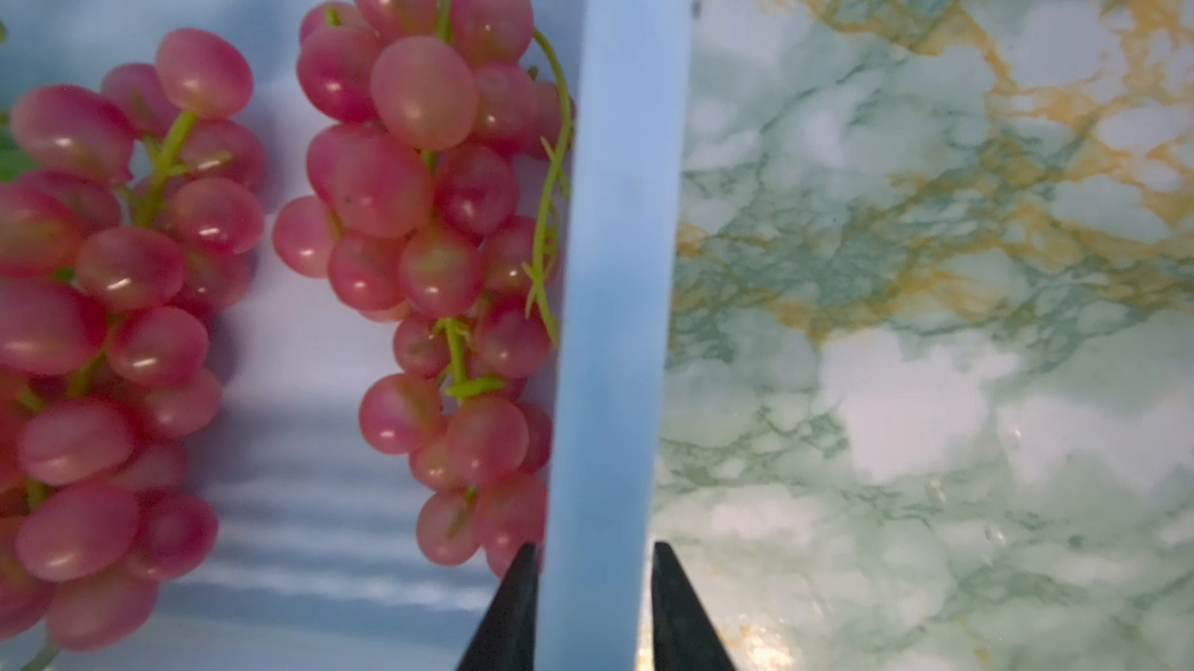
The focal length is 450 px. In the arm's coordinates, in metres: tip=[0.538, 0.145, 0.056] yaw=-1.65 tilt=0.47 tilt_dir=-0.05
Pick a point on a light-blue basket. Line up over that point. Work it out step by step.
Light-blue basket: pixel (315, 628)
Going straight down, the gripper lands at: (586, 500)
Gap right in the image ≈ -0.079 m
Gap up in the image ≈ -0.036 m
Image right, in the arm's axes = (cos(yaw), sin(yaw)) = (cos(-1.65), sin(-1.65)) = (-0.079, -0.997)
Image up, in the arm's axes = (-sin(yaw), cos(yaw)) = (0.997, -0.079)
Move = gap right * image right + gap up * image up = -0.079 * (-0.079, -0.997) + (-0.036) * (0.997, -0.079) = (-0.030, 0.082) m
Target = tip + move = (0.538, 0.145) + (-0.030, 0.082) = (0.508, 0.227) m
Distance to move = sqrt((-0.030)^2 + 0.082^2) = 0.087 m
Lined up before moving (within 0.02 m)? 0.087 >= 0.02, so no
